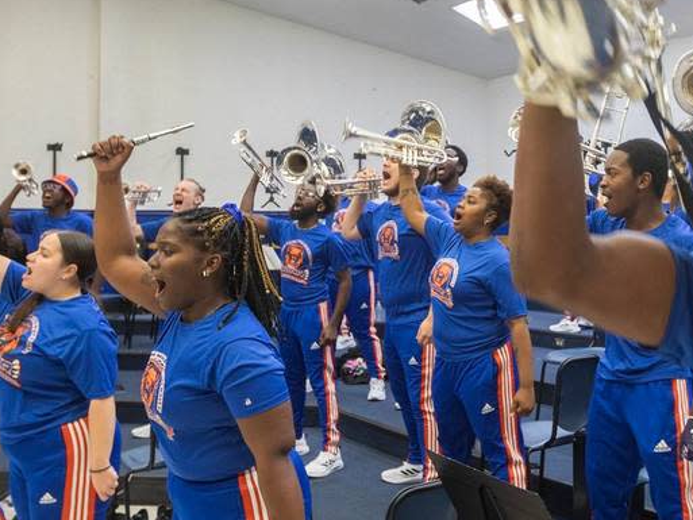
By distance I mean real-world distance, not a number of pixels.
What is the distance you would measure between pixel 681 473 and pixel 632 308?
2326 mm

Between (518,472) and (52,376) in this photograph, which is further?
(518,472)

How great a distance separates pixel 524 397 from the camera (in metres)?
4.05

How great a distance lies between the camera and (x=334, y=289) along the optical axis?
20.2 ft

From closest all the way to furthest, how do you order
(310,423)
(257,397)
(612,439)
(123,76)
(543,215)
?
1. (543,215)
2. (257,397)
3. (612,439)
4. (310,423)
5. (123,76)

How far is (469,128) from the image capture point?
13.8 metres

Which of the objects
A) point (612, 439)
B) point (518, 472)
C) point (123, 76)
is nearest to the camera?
point (612, 439)

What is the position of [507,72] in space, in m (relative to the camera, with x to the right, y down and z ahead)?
(2.80, -3.22, 13.11)

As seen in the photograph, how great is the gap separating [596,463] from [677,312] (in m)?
2.46

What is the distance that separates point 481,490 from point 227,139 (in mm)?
9777

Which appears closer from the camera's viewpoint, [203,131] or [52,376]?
[52,376]

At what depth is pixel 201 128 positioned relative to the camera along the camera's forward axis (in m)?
11.2

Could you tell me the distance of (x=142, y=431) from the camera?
658 cm

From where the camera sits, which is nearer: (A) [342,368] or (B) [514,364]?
(B) [514,364]

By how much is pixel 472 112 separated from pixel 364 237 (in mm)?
7855

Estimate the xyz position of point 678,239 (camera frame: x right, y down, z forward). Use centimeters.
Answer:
(143, -9, 316)

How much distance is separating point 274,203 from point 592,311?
32.3 ft

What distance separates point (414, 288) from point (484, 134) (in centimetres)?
907

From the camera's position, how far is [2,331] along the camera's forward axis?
3453 mm

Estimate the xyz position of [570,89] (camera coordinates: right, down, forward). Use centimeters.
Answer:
(22, -16, 73)

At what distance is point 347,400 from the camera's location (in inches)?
284

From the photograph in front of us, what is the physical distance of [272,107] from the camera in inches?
464

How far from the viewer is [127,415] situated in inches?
296
